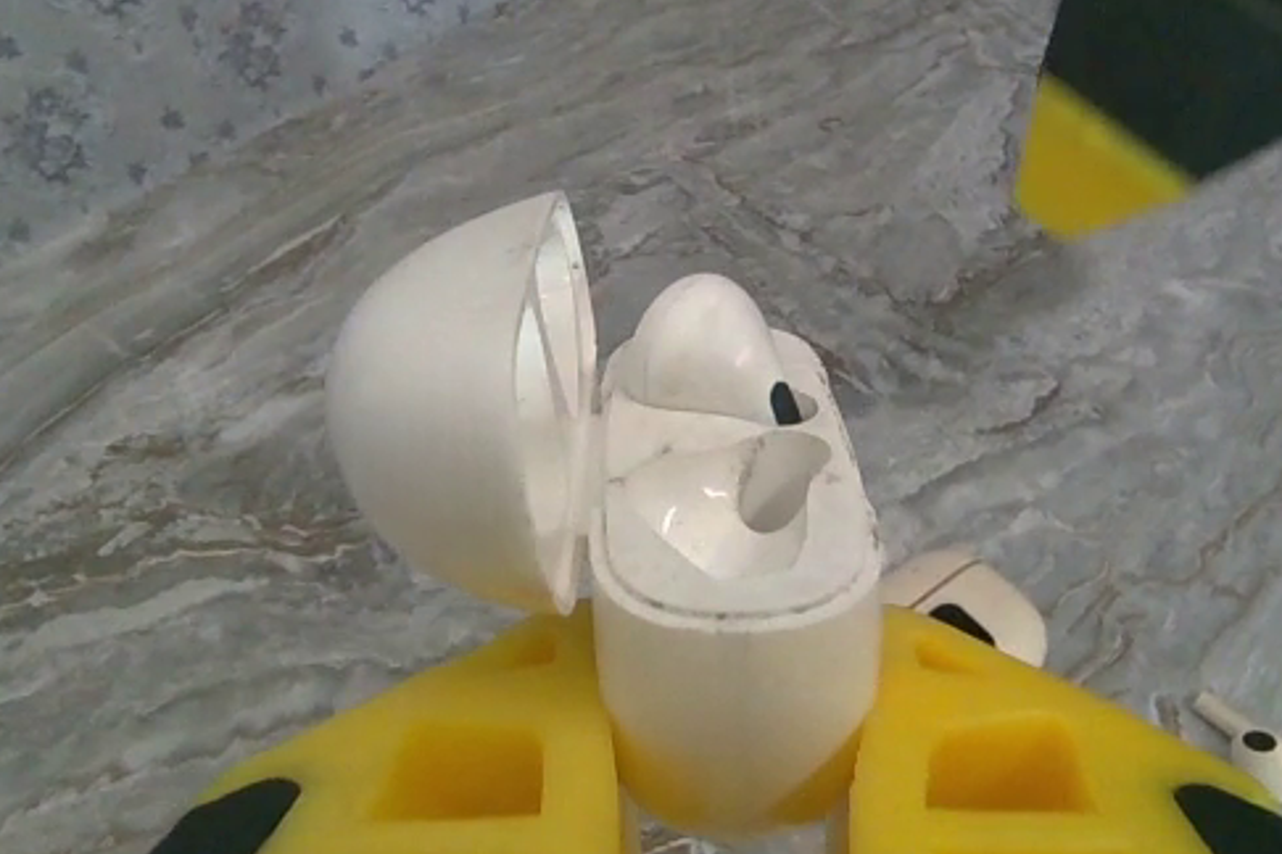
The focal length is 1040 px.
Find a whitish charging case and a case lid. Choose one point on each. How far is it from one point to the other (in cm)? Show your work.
Whitish charging case: pixel (718, 525), depth ~ 7.4 cm
Case lid: pixel (468, 359), depth ~ 6.6 cm
Difference across the image ~ 2.0 cm
Depth difference = 7.4 - 6.6 = 0.8 cm
Distance = sqrt(difference across the image**2 + depth difference**2) = sqrt(2.0**2 + 0.8**2) = 2.2 cm
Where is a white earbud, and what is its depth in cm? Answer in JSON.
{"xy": [1270, 755], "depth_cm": 24.1}
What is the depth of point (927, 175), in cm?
48.1
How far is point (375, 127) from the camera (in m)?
0.557
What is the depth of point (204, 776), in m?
0.271
